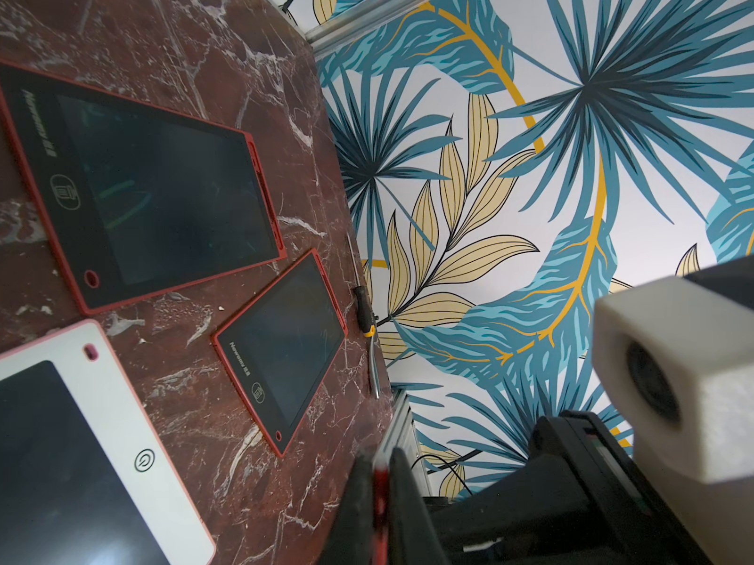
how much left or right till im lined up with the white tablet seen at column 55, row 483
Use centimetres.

Left: 17.4 cm

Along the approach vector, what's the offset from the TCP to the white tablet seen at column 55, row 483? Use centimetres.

4.3 cm

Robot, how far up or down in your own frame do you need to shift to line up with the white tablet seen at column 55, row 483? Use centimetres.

Down: 7.9 cm

